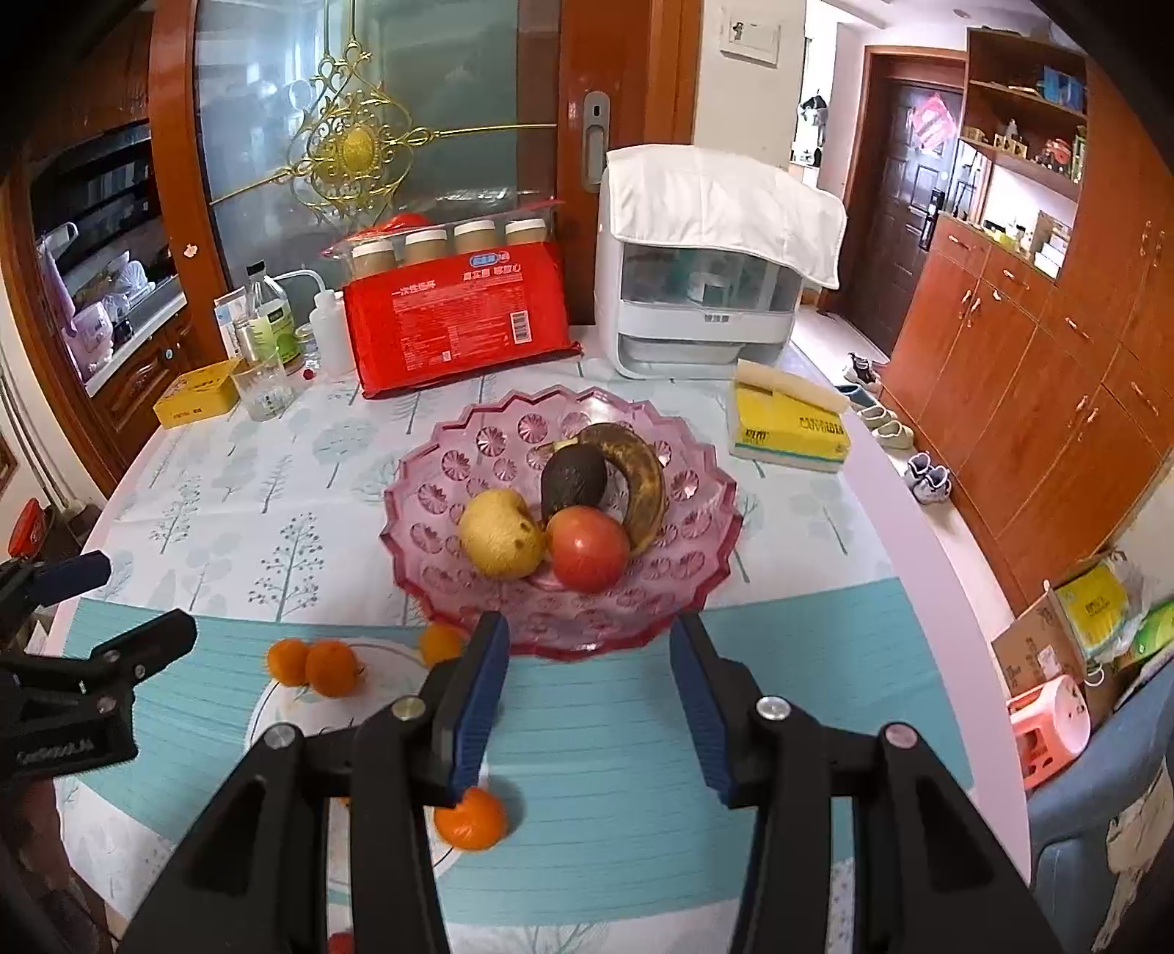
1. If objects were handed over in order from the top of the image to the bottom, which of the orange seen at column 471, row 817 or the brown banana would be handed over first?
The brown banana.
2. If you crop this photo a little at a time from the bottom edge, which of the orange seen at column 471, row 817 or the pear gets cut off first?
The orange.
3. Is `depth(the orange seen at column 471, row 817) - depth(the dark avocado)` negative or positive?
Negative.
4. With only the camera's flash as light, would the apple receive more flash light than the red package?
Yes.
